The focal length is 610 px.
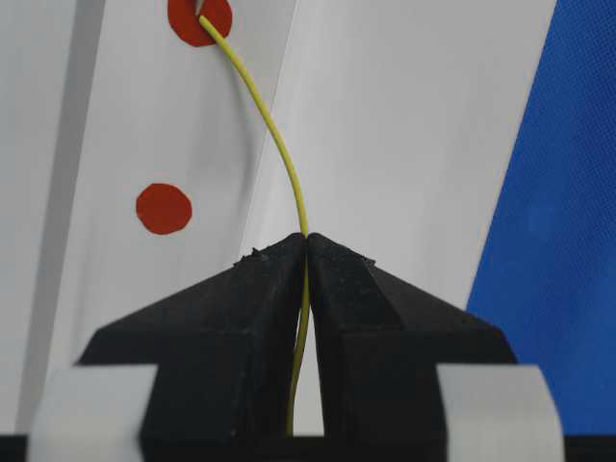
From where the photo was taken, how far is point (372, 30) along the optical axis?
7.99 inches

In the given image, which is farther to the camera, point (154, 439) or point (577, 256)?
point (577, 256)

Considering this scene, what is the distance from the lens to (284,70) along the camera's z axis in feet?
0.66

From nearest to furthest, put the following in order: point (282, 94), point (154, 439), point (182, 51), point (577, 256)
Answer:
1. point (154, 439)
2. point (182, 51)
3. point (282, 94)
4. point (577, 256)

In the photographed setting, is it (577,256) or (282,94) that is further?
(577,256)

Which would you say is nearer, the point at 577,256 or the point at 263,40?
the point at 263,40

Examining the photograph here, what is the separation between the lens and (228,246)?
19.5cm

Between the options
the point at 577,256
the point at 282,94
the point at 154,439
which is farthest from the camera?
the point at 577,256

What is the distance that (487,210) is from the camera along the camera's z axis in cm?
22.3

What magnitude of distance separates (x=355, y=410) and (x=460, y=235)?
167 millimetres

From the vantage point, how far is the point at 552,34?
0.21m

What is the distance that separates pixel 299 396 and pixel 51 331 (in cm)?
9.2

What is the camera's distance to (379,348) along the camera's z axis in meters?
0.07

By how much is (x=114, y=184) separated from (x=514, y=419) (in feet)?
0.50

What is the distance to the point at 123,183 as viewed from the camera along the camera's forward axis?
0.19 metres

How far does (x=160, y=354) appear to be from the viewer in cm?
7.2

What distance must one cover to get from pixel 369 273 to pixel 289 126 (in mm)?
103

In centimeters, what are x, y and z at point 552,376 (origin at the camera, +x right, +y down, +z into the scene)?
(10.0, 5.9, 23.9)

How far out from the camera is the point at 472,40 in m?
0.21

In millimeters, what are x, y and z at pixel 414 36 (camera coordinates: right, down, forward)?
(39, -64, 205)

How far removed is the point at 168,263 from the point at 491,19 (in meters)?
0.13

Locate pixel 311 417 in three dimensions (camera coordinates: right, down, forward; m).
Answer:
(0.005, 0.071, 0.230)
